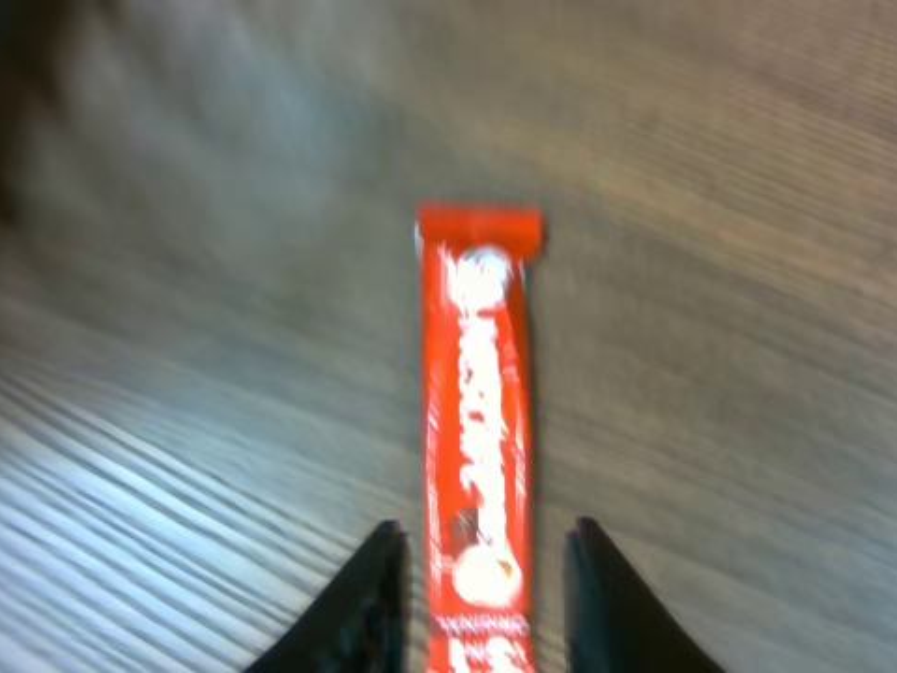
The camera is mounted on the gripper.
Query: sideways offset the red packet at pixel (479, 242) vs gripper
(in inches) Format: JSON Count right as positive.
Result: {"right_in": -0.1}
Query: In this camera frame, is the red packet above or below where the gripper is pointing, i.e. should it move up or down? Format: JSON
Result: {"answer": "up"}
